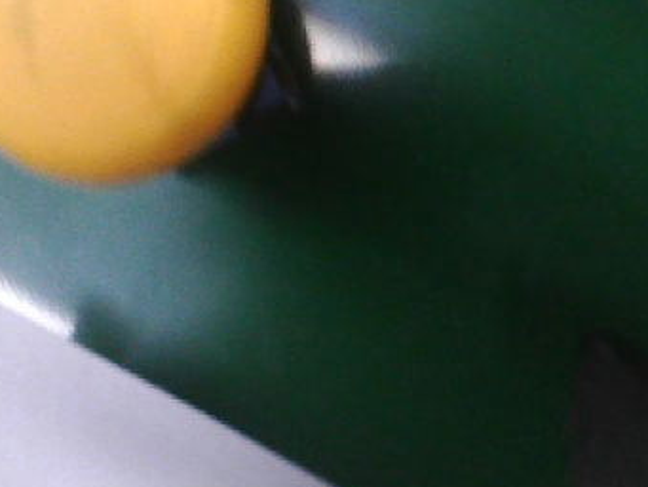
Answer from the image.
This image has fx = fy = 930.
Distance of the spot at pixel 312,451 from the lens?
~18.3 cm

The spot at pixel 54,259 is how far from the camera?
~17.7 cm

how far away is the spot at pixel 247,21 from the camera in this shot
~9.6 cm

how far apart the spot at pixel 420,457 and the spot at pixel 396,379
~1.5 cm

depth from camera for the spot at pixel 420,457
~18.3 cm

Work out how far the spot at pixel 365,48 is from the camera's viewpoint.
~17.1 cm

